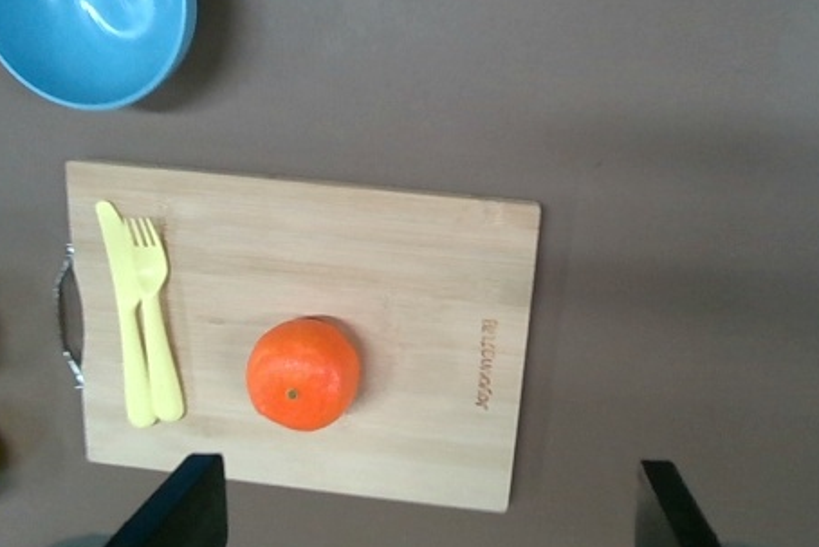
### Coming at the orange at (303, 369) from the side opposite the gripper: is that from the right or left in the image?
left

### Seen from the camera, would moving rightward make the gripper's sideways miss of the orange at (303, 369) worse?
yes

